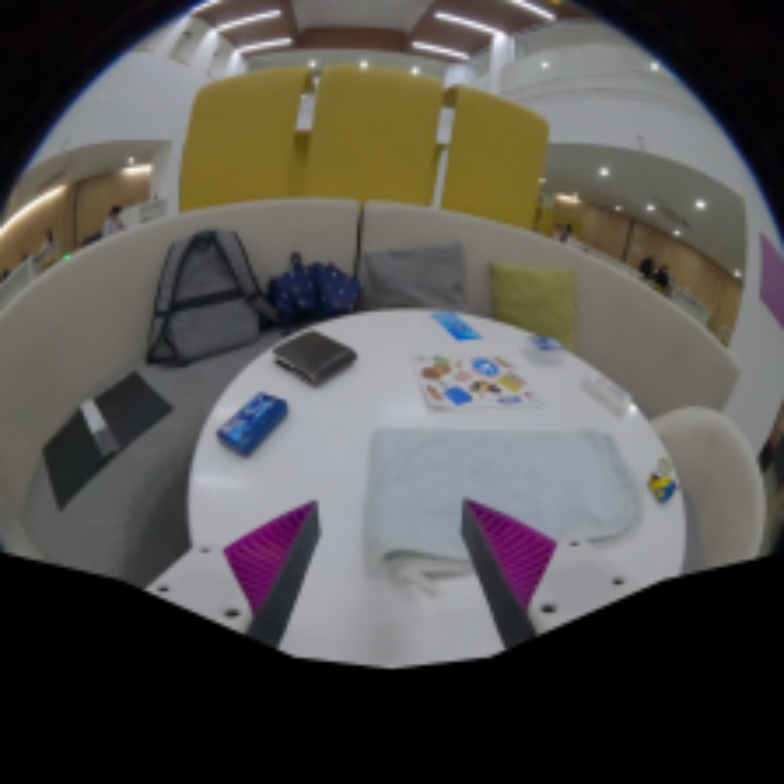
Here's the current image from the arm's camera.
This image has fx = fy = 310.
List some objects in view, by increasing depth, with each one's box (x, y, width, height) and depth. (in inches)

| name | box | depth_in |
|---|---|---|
| light blue towel | [364, 427, 276, 147] | 13.3 |
| blue tissue pack | [217, 392, 70, 63] | 13.8 |
| black wallet | [273, 332, 84, 53] | 18.8 |
| sticker sheet | [413, 354, 129, 56] | 19.8 |
| white box | [581, 374, 53, 42] | 20.9 |
| blue and white packet | [528, 336, 36, 18] | 24.2 |
| blue card | [434, 312, 46, 28] | 27.2 |
| gray backpack | [147, 231, 129, 133] | 34.2 |
| yellow pillow | [490, 262, 88, 88] | 45.2 |

